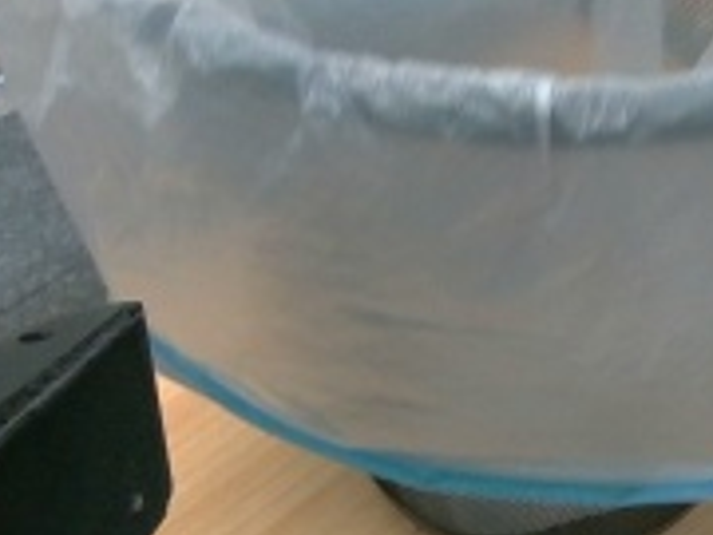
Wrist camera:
Q: Compare the depth of the spot at (421, 180) and the spot at (108, 89). Which is farther?
A: The spot at (108, 89)
Q: Which is closer to where the photo was taken from, the spot at (437, 212) or the spot at (69, 473)?
A: The spot at (69, 473)
Q: Work out how far the spot at (108, 89) is from the spot at (69, 473). Round it.
A: 0.10 m
Q: what depth is the spot at (445, 426) at
Round it.
A: 0.22 m
Q: Is the spot at (104, 85) set back farther from the camera than the spot at (643, 477)?
A: No
Q: Compute the norm of the vector from the spot at (445, 426) to the spot at (421, 180). Round it.
A: 0.09 m
